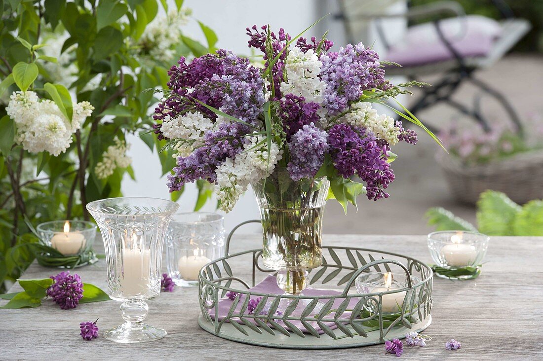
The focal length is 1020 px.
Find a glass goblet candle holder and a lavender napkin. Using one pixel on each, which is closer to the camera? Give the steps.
Glass goblet candle holder: at (133, 259), depth ≈ 125.6 cm
Lavender napkin: at (276, 290), depth ≈ 142.7 cm
Depths: 125.6 < 142.7
Answer: glass goblet candle holder
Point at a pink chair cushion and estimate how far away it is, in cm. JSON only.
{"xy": [453, 31], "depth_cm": 427.4}
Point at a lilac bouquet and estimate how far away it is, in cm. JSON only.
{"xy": [284, 117], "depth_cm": 120.9}
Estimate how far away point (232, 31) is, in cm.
298.7
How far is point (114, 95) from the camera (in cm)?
180.3
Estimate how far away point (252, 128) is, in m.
1.228
